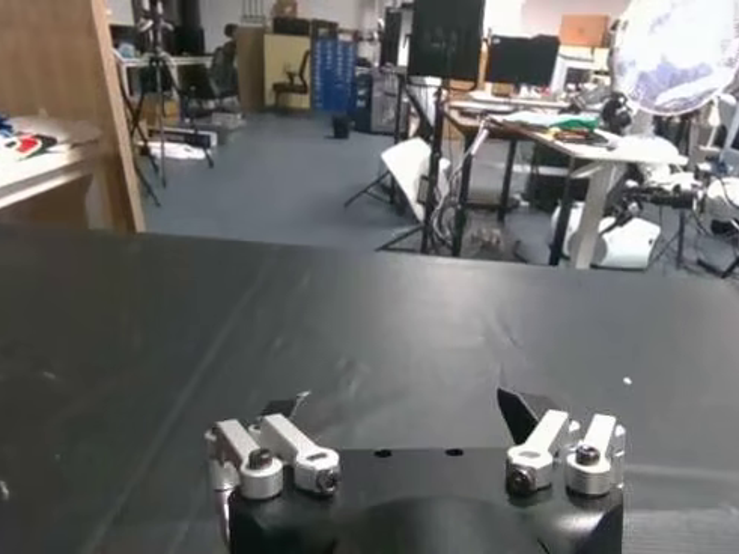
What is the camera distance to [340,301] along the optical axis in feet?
1.722

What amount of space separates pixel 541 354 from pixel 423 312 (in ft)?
0.405

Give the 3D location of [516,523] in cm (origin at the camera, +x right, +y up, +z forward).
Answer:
(3.9, -6.4, 12.8)

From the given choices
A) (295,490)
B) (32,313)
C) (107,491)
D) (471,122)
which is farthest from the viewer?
(471,122)

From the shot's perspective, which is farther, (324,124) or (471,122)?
(324,124)

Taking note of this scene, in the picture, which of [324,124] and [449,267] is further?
[324,124]

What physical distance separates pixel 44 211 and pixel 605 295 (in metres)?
1.251

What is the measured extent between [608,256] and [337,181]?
7.009ft

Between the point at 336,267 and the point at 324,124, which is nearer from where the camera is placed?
the point at 336,267

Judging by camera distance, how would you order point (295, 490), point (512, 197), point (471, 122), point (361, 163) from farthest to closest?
point (361, 163)
point (512, 197)
point (471, 122)
point (295, 490)

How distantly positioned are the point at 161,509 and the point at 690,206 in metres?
1.492

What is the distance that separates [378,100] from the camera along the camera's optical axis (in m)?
5.956

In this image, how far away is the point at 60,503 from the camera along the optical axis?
0.939 ft

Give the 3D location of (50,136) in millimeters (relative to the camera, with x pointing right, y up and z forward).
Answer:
(-679, 300, 1080)

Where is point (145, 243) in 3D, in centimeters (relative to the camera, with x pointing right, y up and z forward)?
(-28.1, 4.2, 63.3)

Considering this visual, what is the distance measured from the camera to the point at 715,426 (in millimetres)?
374

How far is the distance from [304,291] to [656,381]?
0.350 m

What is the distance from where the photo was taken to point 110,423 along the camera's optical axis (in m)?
0.346

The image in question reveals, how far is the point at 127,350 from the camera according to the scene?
16.80 inches

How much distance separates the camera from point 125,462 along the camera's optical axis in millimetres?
316

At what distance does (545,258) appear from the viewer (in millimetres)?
2775

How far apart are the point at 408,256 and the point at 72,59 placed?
118.8 centimetres

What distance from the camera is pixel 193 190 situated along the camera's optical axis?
11.652ft
